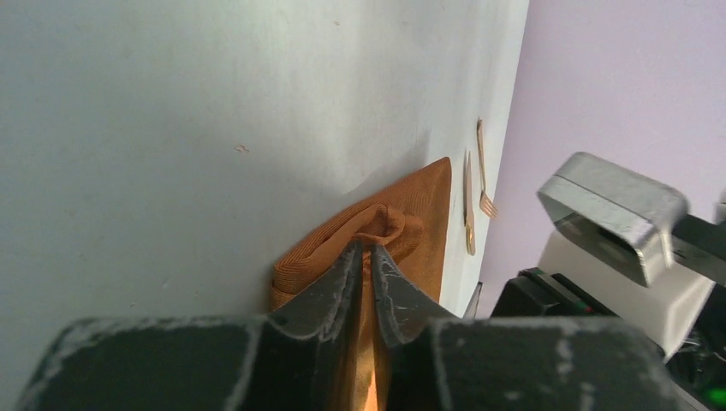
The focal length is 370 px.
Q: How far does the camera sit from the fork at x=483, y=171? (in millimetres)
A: 436 mm
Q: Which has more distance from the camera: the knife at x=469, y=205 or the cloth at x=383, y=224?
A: the knife
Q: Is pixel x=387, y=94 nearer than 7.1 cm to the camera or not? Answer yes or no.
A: no
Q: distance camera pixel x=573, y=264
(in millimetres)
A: 180 mm
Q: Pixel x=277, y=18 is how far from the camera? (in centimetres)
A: 9.2 cm
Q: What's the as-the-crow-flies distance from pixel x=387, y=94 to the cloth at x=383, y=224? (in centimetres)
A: 5.8 cm
